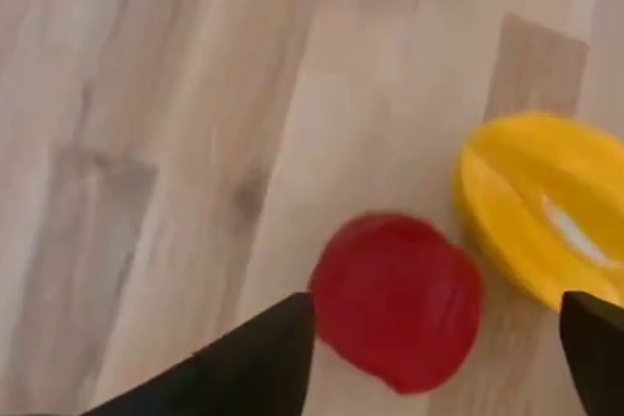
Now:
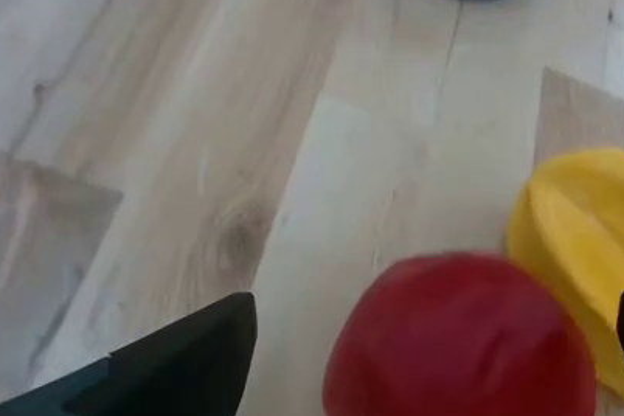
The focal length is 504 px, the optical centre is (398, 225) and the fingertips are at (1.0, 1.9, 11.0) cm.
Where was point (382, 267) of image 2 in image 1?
[342, 221]
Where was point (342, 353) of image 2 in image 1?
[310, 290]
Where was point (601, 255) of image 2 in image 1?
[508, 211]
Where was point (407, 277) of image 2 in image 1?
[356, 235]
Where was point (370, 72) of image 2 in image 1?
[342, 38]
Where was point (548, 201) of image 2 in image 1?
[472, 166]
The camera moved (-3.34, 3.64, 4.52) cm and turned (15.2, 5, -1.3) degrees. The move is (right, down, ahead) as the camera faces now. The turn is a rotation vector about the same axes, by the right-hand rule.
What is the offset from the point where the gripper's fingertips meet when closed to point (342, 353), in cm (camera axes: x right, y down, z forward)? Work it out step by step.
In image 1: (310, 290)
Lens distortion: small
Corrected for the turn = (310, 290) rotated by (-15.2, -5, 1.3) degrees = (252, 434)
Shift in x = 252 − 342 = -90 px
Pixels from centre = 252 − 398 = -146 px
Depth = (focal length × move right − pixels from centre × move ahead) ÷ shift = (504 × (-3.34) − (-146) × 4.52) ÷ (-90) = (-1683.36 − (-659.92)) ÷ (-90) = -1023.44 ÷ (-90) = 11.4 cm
Right of the camera = (x − centre x) × depth ÷ focal length = (342 − 398) × 11.4 ÷ 504 = -1.3 cm
Down from the camera = (y − centre y) × depth ÷ focal length = (353 − 225) × 11.4 ÷ 504 = 2.9 cm
Offset = (right, down, depth) − fingertips = (-1.3, 2.9, 11.4) − (1.0, 1.9, 11.0) = (-2.3, 1.0, 0.4) cm
Is that point where the fingertips would close? maybe
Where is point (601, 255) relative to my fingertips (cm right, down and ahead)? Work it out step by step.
In image 1: (508, 211)
Lens distortion: small
Corrected for the turn = (508, 211) rotated by (-15.2, -5, 1.3) degrees = (464, 348)
Shift in x = 464 − 601 = -137 px
Pixels from centre = 464 − 398 = 66 px
Depth = (focal length × move right − pixels from centre × move ahead) ÷ shift = (504 × (-3.34) − 66 × 4.52) ÷ (-137) = (-1683.36 − 298.32) ÷ (-137) = -1981.68 ÷ (-137) = 14.5 cm
Right of the camera = (x − centre x) × depth ÷ focal length = (601 − 398) × 14.5 ÷ 504 = 5.8 cm
Down from the camera = (y − centre y) × depth ÷ focal length = (255 − 225) × 14.5 ÷ 504 = 0.9 cm
Offset = (right, down, depth) − fingertips = (5.8, 0.9, 14.5) − (1.0, 1.9, 11.0) = (4.8, -1.0, 3.5) cm
Is that point where the fingertips would close? no
